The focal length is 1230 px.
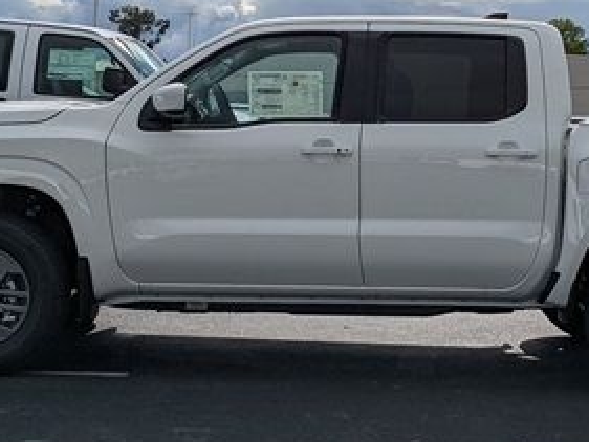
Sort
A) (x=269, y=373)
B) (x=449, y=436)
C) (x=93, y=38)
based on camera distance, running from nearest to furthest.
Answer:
(x=449, y=436), (x=269, y=373), (x=93, y=38)

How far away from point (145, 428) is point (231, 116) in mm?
1767

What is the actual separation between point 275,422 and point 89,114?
2.00 meters

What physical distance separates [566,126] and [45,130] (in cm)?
286

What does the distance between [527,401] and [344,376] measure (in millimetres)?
1130

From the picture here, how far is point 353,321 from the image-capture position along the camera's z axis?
899 centimetres

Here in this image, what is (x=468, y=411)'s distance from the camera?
6.36 meters

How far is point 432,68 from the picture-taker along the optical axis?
6749 mm

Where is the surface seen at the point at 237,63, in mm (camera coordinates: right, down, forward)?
(-313, -870, 6782)

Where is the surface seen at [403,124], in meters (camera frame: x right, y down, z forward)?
(0.59, -0.52, 6.63)

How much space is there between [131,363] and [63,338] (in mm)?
703

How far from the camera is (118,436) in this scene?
581cm

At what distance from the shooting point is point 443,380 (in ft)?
23.3

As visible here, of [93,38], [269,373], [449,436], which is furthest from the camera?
[93,38]

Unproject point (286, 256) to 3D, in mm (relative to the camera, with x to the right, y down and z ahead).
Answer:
(-43, 189, 6649)

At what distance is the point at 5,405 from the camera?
6338 mm

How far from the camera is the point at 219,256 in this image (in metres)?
6.69

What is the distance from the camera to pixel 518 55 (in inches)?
265

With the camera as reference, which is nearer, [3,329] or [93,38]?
[3,329]

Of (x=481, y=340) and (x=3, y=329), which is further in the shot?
(x=481, y=340)

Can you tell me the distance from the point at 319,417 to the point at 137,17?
58371 mm

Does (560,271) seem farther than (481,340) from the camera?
No

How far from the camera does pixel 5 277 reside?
6.90 metres
